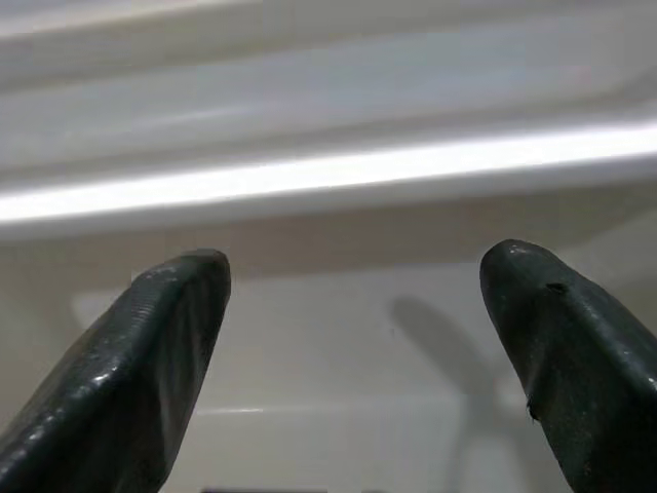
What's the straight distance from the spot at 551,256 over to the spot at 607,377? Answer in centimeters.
About 2.9 cm, straight-line.
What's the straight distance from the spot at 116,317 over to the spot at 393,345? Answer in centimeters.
About 19.0 cm, straight-line.
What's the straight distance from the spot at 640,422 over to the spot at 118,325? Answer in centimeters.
About 7.4 cm, straight-line.
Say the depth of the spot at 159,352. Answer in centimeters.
It's roughly 6.2 cm from the lens.
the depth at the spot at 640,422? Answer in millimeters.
That's 55 mm.
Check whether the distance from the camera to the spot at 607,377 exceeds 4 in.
nope
